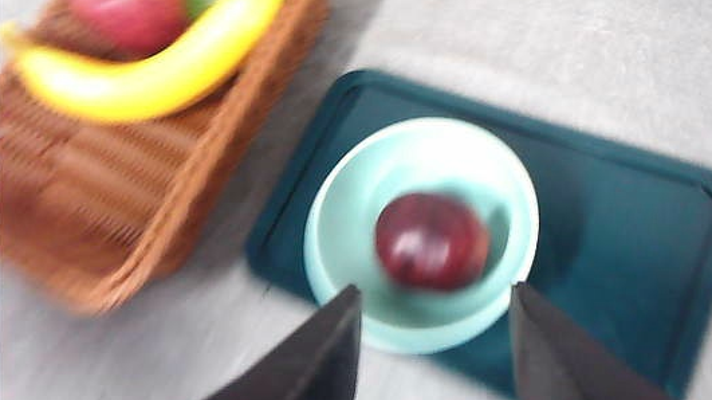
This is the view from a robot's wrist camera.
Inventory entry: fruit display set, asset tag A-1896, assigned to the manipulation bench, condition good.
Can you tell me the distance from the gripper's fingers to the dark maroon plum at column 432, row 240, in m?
About 0.183 m from the dark maroon plum at column 432, row 240.

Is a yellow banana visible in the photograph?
Yes, it is.

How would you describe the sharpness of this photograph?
The photograph is noticeably blurred, particularly around the items at the upper left.

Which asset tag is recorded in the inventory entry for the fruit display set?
A-1896

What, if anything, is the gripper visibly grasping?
The gripper's jaws are apart, and no object is visibly grasped between them.

